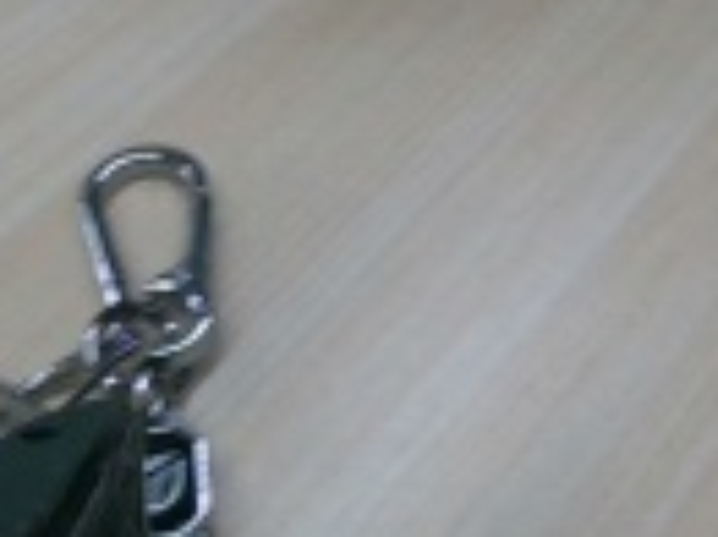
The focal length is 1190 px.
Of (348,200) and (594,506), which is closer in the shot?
(594,506)

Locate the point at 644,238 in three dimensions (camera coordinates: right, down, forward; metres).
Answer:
(0.049, -0.005, 0.203)

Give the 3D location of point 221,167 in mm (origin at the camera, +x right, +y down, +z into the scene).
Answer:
(-24, -18, 215)

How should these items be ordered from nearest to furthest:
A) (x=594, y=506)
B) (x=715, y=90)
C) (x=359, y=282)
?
(x=594, y=506), (x=359, y=282), (x=715, y=90)

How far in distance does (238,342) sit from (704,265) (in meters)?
0.079

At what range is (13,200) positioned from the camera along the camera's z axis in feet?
0.696

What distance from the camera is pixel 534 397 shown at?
0.606ft

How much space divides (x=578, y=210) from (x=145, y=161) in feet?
0.250

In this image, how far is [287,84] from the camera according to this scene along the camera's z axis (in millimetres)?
228

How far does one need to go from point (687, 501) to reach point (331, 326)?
0.063 meters

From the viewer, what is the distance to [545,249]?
0.664ft

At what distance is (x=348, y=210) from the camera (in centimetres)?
20.8

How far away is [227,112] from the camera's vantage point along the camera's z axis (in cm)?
22.3

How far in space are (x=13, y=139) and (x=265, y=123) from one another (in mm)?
45

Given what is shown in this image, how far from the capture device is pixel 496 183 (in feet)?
0.694

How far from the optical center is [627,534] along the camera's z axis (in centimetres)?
17.0

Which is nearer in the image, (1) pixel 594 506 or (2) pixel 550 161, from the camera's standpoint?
(1) pixel 594 506

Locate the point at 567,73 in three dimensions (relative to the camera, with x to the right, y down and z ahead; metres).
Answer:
(0.039, -0.036, 0.227)

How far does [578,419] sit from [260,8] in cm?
10.8

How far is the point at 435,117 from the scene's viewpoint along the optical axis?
22.2 cm

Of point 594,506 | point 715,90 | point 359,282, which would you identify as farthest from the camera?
point 715,90

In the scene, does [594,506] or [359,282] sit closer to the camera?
[594,506]
